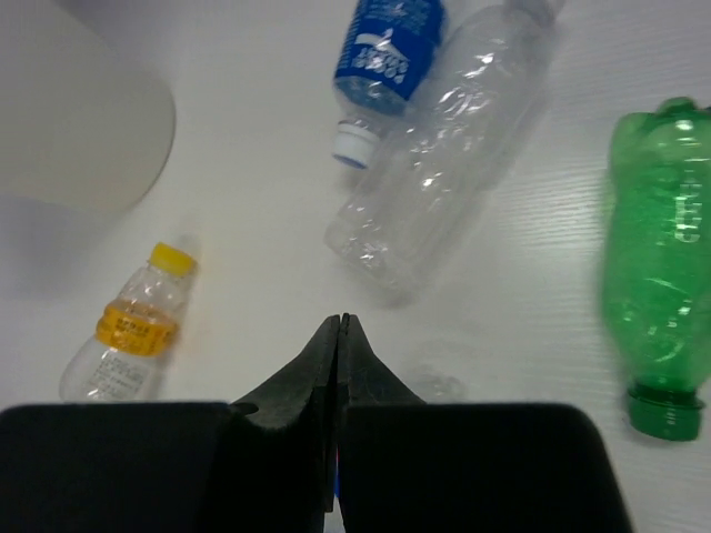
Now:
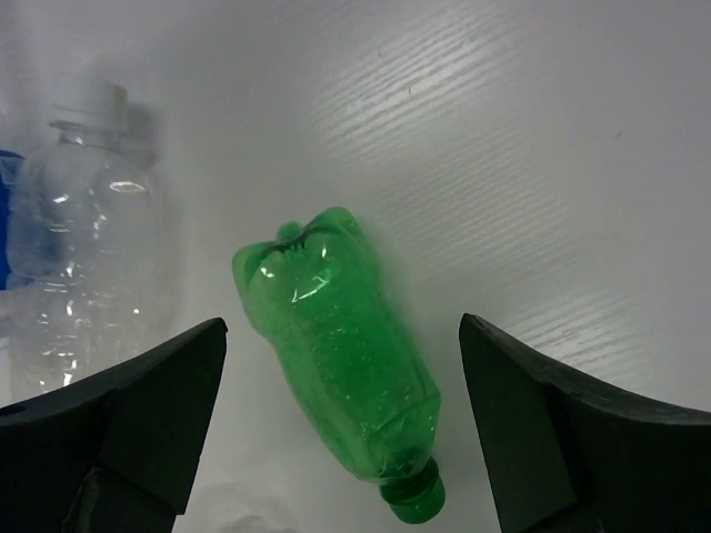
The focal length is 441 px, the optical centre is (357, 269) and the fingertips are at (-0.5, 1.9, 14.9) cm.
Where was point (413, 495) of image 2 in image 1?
[672, 401]
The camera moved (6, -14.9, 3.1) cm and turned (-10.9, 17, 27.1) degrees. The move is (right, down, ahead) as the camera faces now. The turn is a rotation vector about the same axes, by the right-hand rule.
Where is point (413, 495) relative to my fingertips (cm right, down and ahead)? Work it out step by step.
In image 1: (672, 401)
Lens distortion: small
Without the rotation = (672, 401) rotated by (10.9, -17, -27.1) degrees = (509, 199)
Shift in y = 199 - 495 = -296 px
Pixels from centre = 199 - 269 = -70 px
Depth = (focal length * move down - pixels from centre * move ahead) / shift = (441 * (-14.9) - (-70) * 3.1) / (-296) = (-6570.9 - (-217)) / (-296) = -6353.9 / (-296) = 21.5 cm
Right of the camera = (x - centre x) * depth / focal length = (413 - 357) * 21.5 / 441 = 2.7 cm
Down from the camera = (y - centre y) * depth / focal length = (495 - 269) * 21.5 / 441 = 11.0 cm
Offset = (right, down, depth) - fingertips = (2.7, 11.0, 21.5) - (-0.5, 1.9, 14.9) = (3.2, 9.1, 6.6) cm
Between the fingers? no
